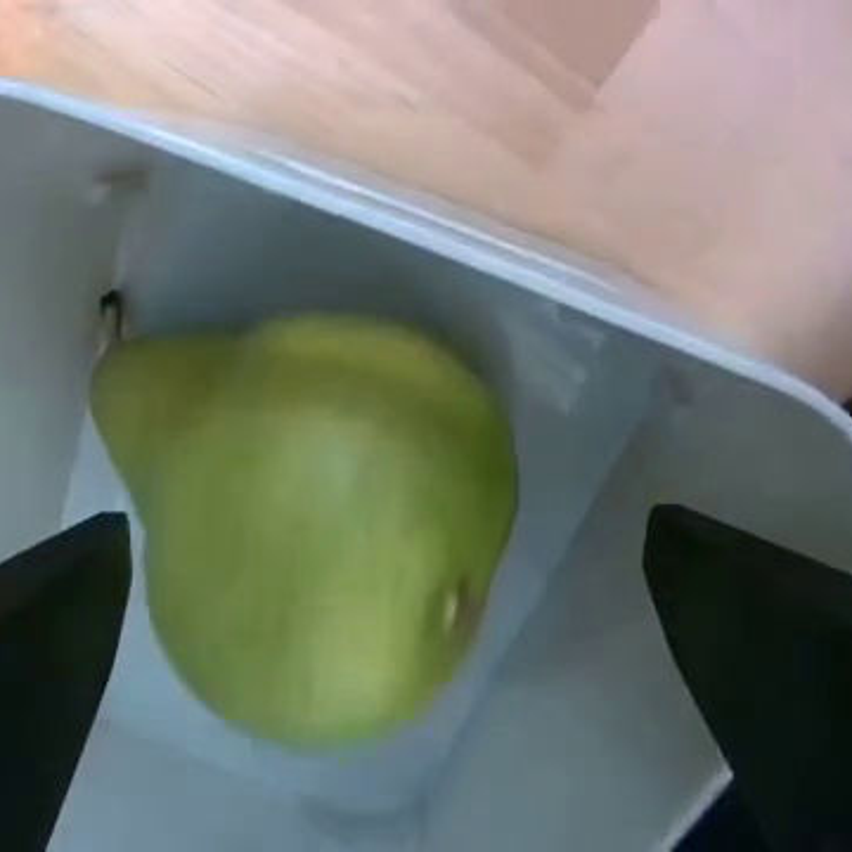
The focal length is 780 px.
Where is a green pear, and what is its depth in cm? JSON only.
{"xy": [304, 533], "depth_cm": 12.8}
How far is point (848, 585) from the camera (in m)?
0.080
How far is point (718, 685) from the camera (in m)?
0.092
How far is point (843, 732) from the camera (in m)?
0.073
